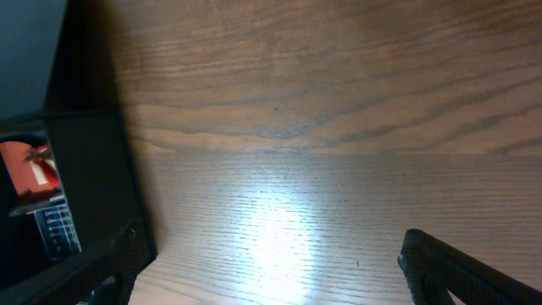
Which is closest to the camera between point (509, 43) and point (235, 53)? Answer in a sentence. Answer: Point (509, 43) is in front.
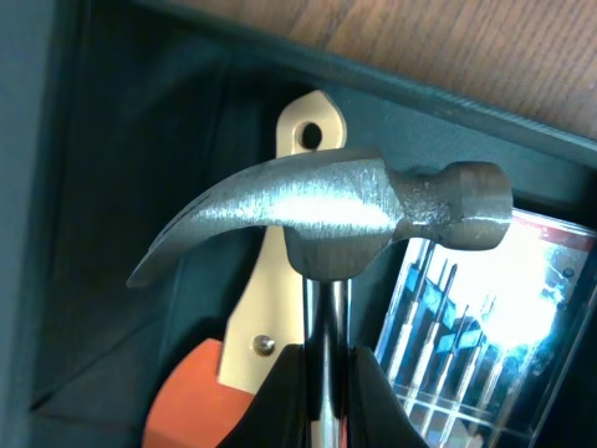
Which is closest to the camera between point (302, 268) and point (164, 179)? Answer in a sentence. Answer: Point (302, 268) is in front.
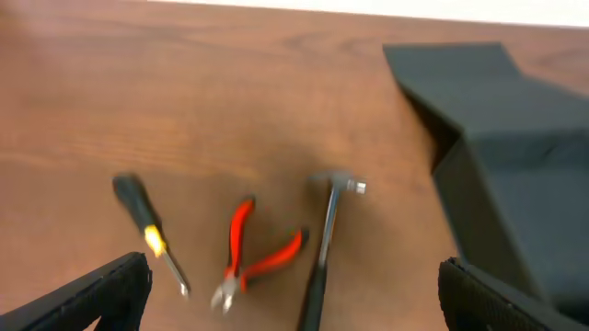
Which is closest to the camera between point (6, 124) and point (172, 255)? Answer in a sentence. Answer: Point (172, 255) is in front.
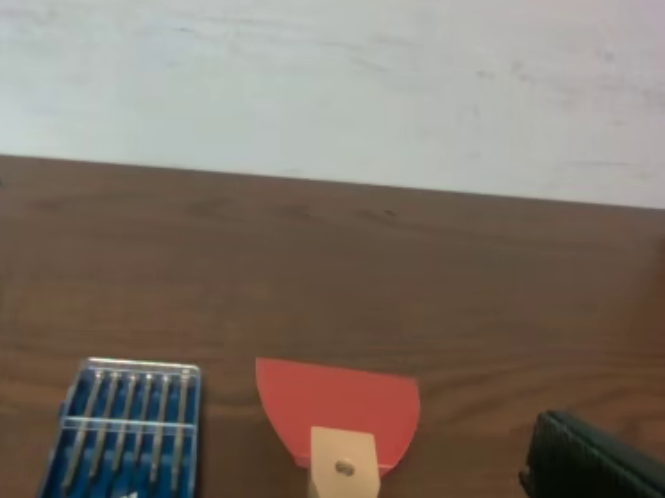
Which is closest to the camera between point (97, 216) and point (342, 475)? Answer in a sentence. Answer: Point (342, 475) is in front.
